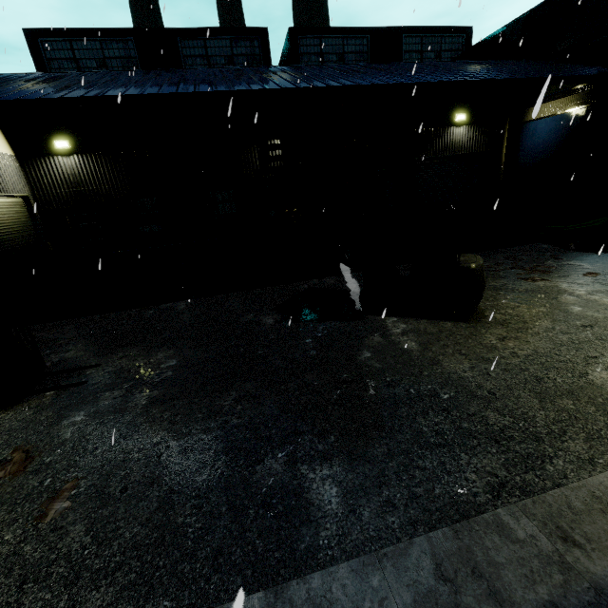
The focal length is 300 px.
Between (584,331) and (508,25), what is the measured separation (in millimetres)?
19866

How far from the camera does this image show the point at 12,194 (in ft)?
38.2

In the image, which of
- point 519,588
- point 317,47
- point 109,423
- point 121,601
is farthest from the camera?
point 317,47

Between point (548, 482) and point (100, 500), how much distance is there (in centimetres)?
454

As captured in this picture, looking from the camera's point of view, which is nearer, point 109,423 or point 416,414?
point 416,414

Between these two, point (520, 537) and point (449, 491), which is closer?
point (520, 537)

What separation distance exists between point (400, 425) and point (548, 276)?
7.41 metres

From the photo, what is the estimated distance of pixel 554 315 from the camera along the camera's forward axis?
6.12 m

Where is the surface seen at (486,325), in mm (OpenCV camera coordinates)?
(3628, 424, 6031)

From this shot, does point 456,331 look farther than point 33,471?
Yes

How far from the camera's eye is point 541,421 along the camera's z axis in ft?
11.9

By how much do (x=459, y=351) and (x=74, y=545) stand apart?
18.2 ft

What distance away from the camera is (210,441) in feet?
12.7

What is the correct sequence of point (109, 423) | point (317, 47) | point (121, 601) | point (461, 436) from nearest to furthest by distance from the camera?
point (121, 601) → point (461, 436) → point (109, 423) → point (317, 47)

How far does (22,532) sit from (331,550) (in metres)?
3.03

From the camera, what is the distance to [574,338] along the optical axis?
5.25 meters

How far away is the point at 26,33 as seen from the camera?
13461mm

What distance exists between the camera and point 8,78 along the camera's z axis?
10.5 metres

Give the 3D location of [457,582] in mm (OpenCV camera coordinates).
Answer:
(1087, 1976, 2154)

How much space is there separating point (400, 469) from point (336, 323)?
3.87 m

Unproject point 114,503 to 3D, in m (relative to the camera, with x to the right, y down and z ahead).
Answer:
(-1.98, 2.08, 3.18)

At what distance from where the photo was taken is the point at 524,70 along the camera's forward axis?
38.2ft

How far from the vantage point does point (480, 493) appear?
2887mm
